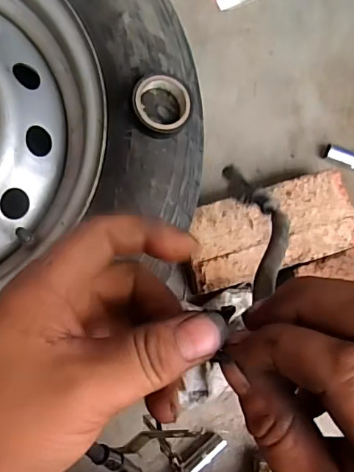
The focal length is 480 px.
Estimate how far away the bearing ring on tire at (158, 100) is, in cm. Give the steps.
Edges: (161, 74), (161, 134)
Physical size ≈ 5.6 cm
Size in pixels = 134 - 74 = 60 px
Distance = focal length × physical size / size in pixels = 480 × 5.6 / 60 = 44.8 cm
